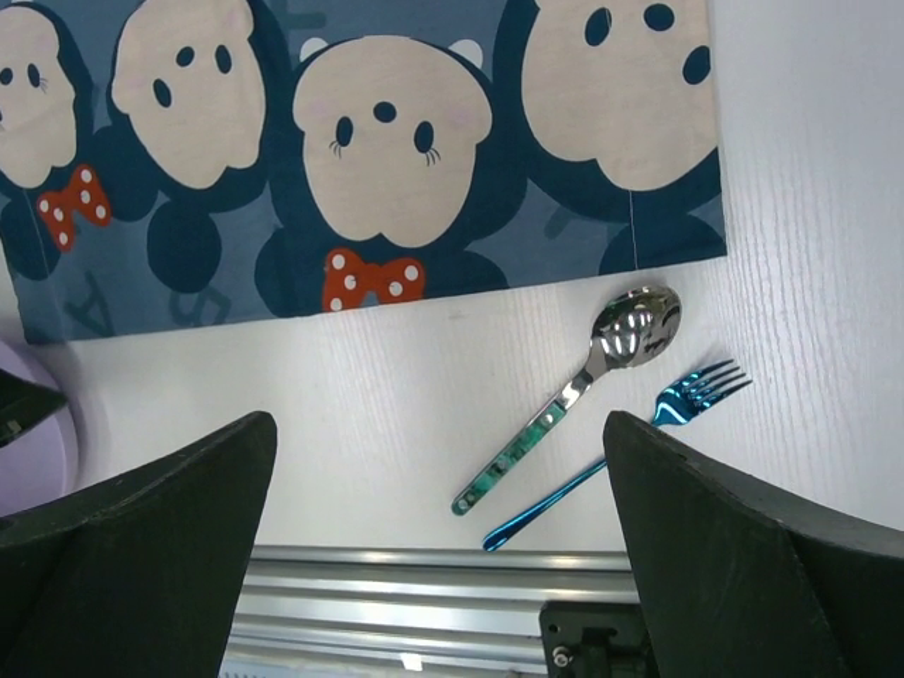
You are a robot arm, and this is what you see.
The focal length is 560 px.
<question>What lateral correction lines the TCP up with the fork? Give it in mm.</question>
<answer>153 millimeters to the right</answer>
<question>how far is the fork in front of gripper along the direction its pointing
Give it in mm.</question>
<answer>around 110 millimeters</answer>
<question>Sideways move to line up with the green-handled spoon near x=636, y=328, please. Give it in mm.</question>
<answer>107 millimeters to the right</answer>
